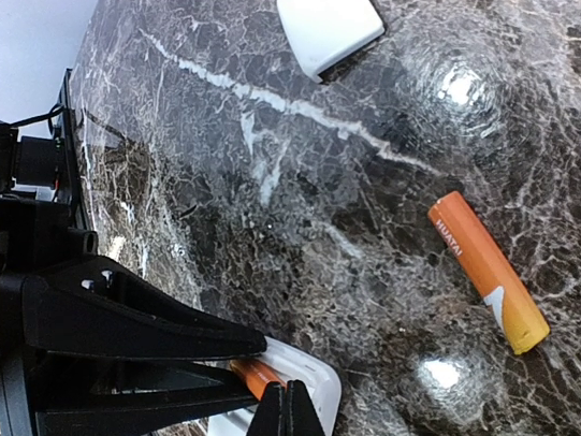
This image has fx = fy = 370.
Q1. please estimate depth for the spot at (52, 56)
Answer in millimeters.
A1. 473 mm

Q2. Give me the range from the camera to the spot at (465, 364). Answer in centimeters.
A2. 8.7 cm

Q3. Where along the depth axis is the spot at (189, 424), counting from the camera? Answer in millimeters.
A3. 185 mm

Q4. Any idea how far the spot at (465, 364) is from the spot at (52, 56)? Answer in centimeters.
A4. 65.5 cm

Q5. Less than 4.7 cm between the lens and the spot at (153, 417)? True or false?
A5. false

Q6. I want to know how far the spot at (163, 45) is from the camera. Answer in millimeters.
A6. 226 mm

